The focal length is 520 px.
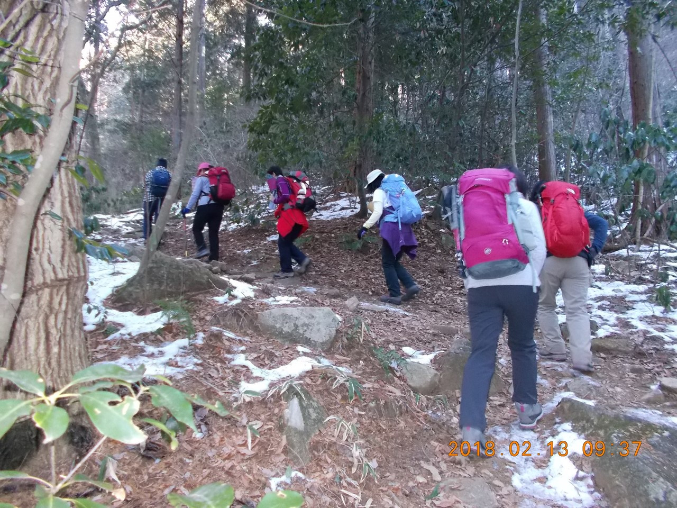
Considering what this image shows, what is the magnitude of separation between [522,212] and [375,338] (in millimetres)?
1908

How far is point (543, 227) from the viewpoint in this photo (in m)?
4.65

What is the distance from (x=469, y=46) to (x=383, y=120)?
231cm

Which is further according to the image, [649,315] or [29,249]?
[649,315]

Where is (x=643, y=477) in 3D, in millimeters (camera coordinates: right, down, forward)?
(1849, 1350, 3131)

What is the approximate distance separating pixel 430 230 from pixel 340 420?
7.73 m

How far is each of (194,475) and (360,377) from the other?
163 cm

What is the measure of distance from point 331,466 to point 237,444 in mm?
596

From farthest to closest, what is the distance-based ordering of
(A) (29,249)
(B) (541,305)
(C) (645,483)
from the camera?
(B) (541,305) → (C) (645,483) → (A) (29,249)

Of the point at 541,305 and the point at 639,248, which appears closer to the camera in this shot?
the point at 541,305

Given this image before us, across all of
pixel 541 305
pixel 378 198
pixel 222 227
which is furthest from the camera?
pixel 222 227

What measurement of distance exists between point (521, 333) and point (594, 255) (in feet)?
5.54

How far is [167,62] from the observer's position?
1377cm

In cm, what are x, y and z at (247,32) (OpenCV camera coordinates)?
(-209, -508, 1187)

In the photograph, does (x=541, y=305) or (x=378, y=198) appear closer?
(x=541, y=305)

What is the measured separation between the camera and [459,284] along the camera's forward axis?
855cm

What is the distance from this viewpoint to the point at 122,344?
4004mm

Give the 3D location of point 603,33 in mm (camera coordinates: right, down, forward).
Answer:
(7458, -6221, 14570)

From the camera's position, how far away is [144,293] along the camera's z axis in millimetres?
4895

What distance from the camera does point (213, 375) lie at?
12.1 ft

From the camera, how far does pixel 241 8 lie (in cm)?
1176

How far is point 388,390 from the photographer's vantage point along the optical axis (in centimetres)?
406

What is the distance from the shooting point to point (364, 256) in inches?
374
